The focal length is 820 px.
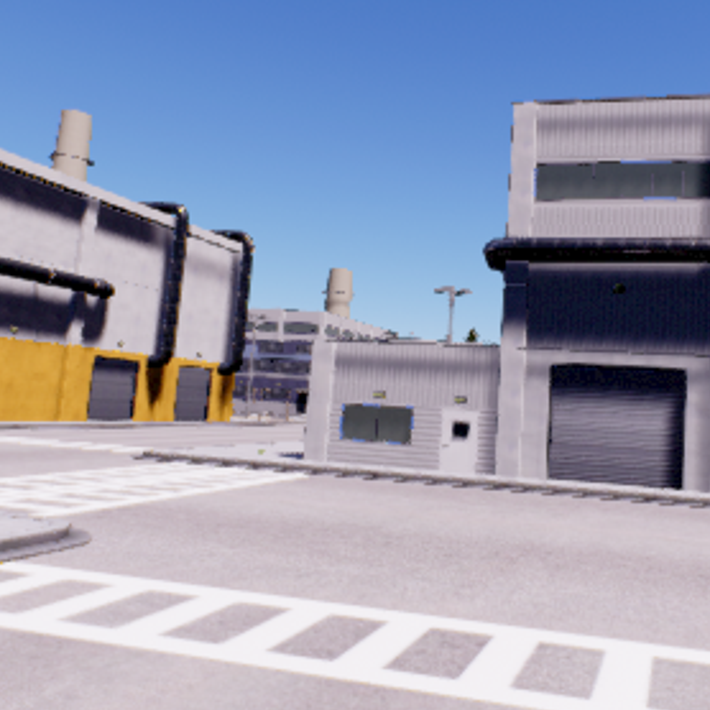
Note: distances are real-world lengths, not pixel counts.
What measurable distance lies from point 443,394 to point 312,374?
561 centimetres

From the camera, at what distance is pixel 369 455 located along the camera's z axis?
3358 centimetres

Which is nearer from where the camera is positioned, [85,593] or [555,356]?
[85,593]

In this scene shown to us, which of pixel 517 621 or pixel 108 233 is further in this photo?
pixel 108 233

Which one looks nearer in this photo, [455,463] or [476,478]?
[476,478]

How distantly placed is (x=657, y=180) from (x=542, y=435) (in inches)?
427

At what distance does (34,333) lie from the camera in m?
54.8

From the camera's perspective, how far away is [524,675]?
9.09m

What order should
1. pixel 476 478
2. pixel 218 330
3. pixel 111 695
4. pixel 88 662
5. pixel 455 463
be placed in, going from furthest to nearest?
pixel 218 330 > pixel 455 463 > pixel 476 478 > pixel 88 662 > pixel 111 695

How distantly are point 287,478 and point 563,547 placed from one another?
13.6 meters

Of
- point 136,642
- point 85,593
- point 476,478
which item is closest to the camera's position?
point 136,642

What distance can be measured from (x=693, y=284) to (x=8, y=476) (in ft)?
77.7

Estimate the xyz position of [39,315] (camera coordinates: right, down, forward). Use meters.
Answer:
(-19.45, -2.81, 55.05)

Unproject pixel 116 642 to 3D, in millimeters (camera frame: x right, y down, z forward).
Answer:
(-2584, 3175, 10017)

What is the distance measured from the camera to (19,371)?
177ft

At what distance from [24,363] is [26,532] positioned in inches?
1645

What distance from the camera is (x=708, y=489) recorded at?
1122 inches

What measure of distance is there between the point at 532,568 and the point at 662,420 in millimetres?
16755

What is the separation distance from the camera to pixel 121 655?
31.4 feet

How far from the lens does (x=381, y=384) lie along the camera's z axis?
1322 inches

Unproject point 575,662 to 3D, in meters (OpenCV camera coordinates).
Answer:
(2.62, 3.53, 9.56)

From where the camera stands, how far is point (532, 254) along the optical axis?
30470mm

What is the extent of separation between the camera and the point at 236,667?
362 inches
